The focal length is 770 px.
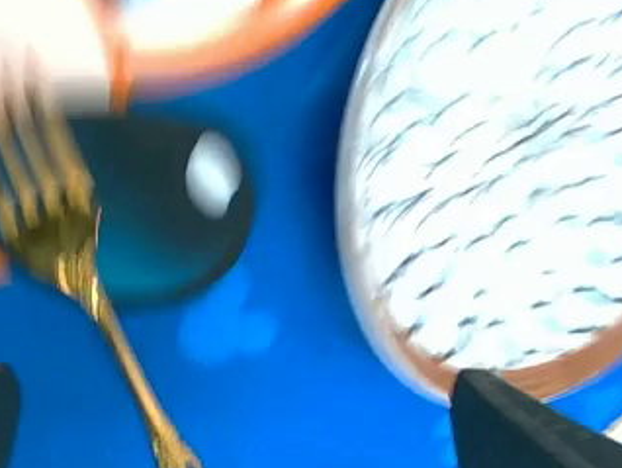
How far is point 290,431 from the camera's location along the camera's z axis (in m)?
0.29

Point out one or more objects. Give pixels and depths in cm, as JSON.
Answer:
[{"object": "gold fork", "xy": [132, 371], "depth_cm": 24.8}, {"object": "flower-patterned plate", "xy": [564, 128], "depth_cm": 31.0}]

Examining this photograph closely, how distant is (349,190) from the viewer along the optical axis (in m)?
0.24

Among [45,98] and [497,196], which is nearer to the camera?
[45,98]

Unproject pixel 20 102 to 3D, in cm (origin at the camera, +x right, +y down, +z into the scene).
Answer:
(-7.9, -3.5, 20.6)

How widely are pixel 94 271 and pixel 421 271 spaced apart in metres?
0.12

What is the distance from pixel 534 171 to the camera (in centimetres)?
30.9

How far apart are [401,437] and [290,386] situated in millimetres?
68

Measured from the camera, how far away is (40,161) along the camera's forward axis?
0.21m

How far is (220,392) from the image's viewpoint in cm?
26.8

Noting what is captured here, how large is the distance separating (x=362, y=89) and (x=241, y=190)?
5.0 centimetres

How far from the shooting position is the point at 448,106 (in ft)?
0.91

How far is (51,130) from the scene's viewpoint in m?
0.21

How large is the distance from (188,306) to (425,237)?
0.09 metres

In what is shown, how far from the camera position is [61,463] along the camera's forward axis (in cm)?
24.4

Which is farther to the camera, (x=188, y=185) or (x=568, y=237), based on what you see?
(x=568, y=237)

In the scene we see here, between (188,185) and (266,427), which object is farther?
(266,427)

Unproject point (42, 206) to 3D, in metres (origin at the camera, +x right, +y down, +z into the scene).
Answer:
(-0.077, -0.008, 0.216)
